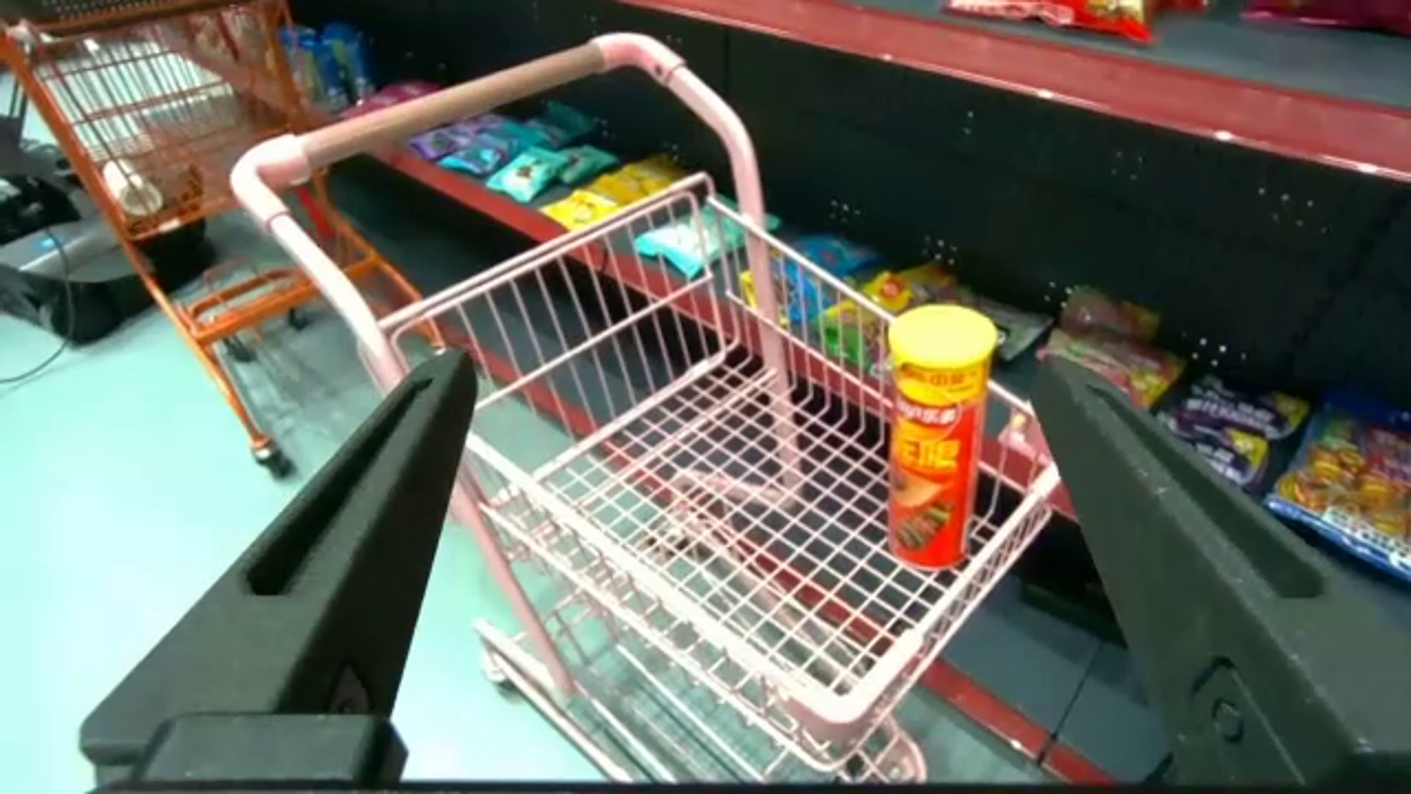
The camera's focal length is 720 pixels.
Does a 10 cm opening suffice to grasp the yellow lid across its width? Return a boolean.
True

Which is nearer in depth, the yellow lid or the pink cart?
The yellow lid.

In the actual world, the pink cart is how far from the yellow lid (centimetres)? Round it.
Roughly 45 cm.

